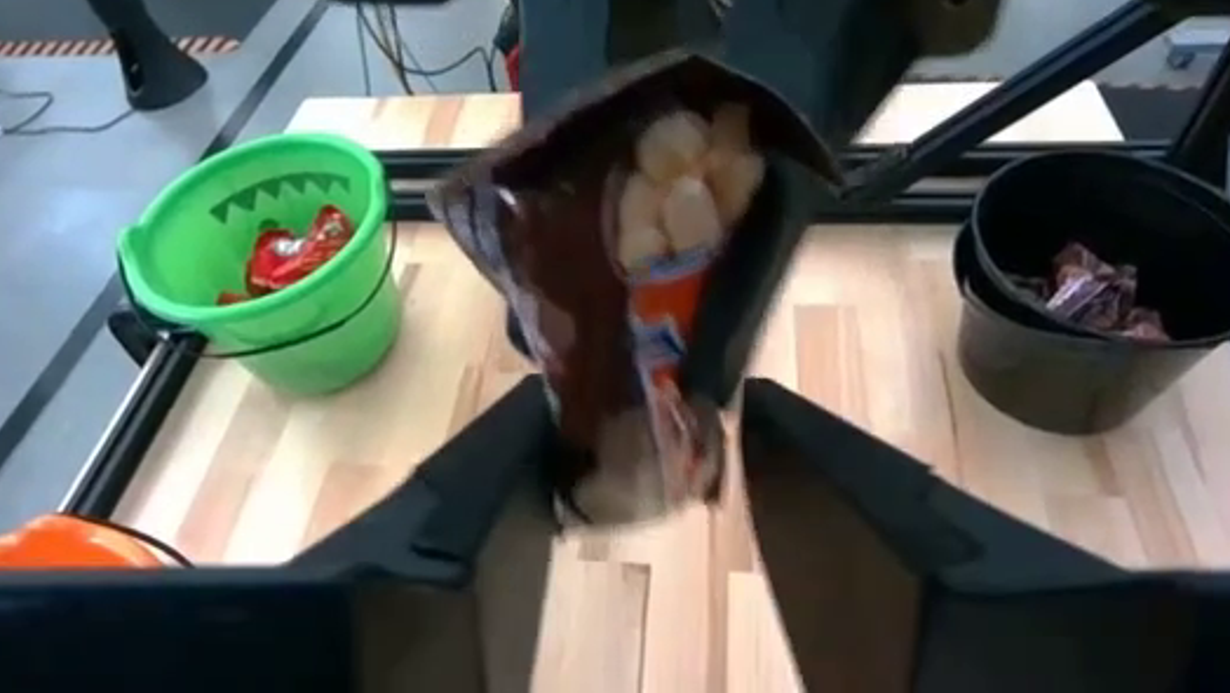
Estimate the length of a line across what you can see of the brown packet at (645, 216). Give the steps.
Actual size: about 3.9 cm
Opposite edges: (590, 88), (725, 400)
Size in pixels = sqrt((725 - 590)^2 + (400 - 88)^2) = 340 px
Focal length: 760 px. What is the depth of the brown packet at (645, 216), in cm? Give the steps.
Distance from the camera = focal length * actual size / size in pixels = 760 * 3.9 / 340 = 8.7 cm
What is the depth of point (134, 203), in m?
2.114
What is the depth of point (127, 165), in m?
2.239
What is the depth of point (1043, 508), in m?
0.436
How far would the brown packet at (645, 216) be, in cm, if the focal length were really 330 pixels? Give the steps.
Distance from the camera = focal length * actual size / size in pixels = 330 * 3.9 / 340 = 3.8 cm
